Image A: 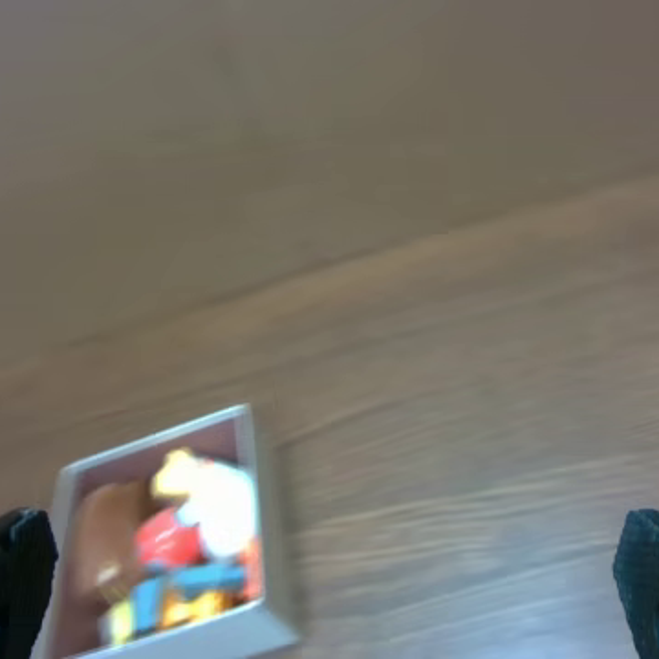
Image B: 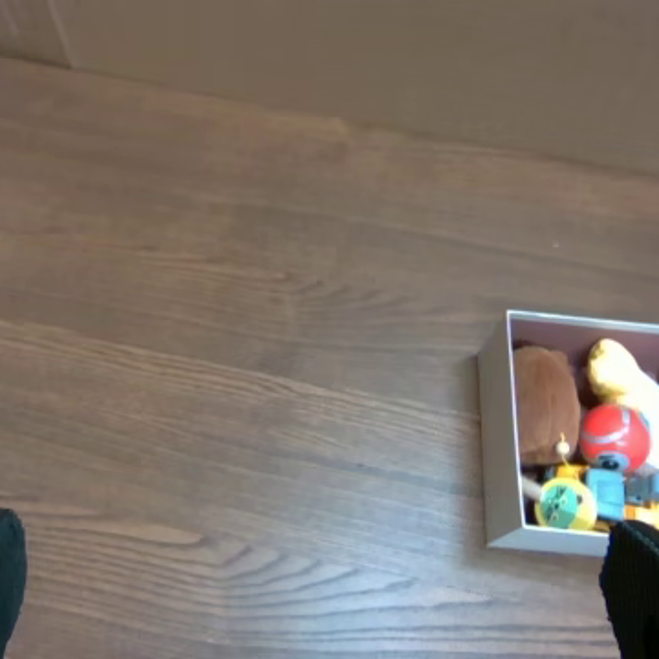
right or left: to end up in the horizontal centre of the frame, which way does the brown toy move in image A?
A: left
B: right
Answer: B
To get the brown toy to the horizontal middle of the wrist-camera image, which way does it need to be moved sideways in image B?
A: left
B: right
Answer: A
